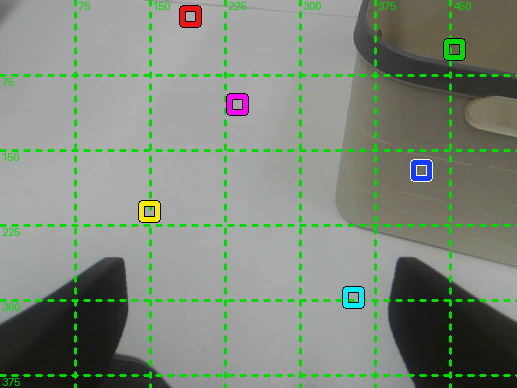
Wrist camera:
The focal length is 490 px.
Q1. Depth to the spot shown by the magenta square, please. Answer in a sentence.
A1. The estimated depth of the spot shown by the magenta square from the camera is 48.5 centimetres.

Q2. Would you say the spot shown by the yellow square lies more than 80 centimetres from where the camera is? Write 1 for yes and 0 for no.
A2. 0

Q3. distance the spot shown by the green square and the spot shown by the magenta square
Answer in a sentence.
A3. The distance of the spot shown by the green square from the spot shown by the magenta square is about 20.5 centimetres.

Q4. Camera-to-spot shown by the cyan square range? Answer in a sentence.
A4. The spot shown by the cyan square sits 35.8 centimetres from the camera.

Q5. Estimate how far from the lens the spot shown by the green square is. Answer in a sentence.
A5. From the lens, the spot shown by the green square is about 45.2 centimetres away.

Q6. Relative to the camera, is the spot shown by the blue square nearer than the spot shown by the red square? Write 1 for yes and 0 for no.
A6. 1

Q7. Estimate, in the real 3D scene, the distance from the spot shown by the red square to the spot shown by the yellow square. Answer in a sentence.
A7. The straight-line distance between the spot shown by the red square and the spot shown by the yellow square is 26.7 centimetres.

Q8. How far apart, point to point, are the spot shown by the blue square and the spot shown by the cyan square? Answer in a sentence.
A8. Going straight from the spot shown by the blue square to the spot shown by the cyan square covers 10.6 centimetres.

